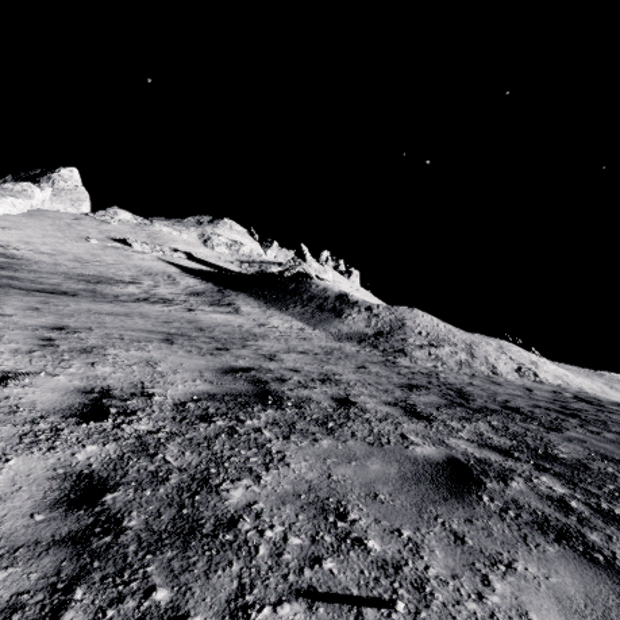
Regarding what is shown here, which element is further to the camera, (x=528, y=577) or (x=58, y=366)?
(x=58, y=366)

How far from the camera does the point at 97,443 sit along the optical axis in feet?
9.73

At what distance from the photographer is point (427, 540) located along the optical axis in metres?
2.42

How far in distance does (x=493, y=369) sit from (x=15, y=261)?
78.1ft

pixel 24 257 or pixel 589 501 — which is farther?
pixel 24 257

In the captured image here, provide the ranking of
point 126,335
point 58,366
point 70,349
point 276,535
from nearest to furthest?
point 276,535 → point 58,366 → point 70,349 → point 126,335

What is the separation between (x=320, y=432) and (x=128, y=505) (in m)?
2.18

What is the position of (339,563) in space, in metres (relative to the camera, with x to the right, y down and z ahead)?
(0.14, 1.23, 2.06)

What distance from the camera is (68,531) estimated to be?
1.95 metres

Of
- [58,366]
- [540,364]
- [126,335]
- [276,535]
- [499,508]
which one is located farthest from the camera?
[540,364]

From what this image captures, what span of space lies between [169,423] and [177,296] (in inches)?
835

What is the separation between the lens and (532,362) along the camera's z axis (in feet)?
83.9

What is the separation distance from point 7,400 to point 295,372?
510cm

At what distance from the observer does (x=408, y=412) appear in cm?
602

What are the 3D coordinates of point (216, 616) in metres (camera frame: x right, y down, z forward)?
(-0.36, 1.17, 1.59)

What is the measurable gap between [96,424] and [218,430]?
99 centimetres

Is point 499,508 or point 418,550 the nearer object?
point 418,550

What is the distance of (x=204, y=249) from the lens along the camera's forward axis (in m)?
48.9

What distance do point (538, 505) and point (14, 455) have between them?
3.57m

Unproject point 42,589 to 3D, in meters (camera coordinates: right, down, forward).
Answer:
(-1.02, 1.07, 1.57)

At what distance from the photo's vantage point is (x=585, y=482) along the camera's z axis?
13.3 ft

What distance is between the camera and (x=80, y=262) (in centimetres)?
2638

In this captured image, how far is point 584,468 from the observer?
4.58 m
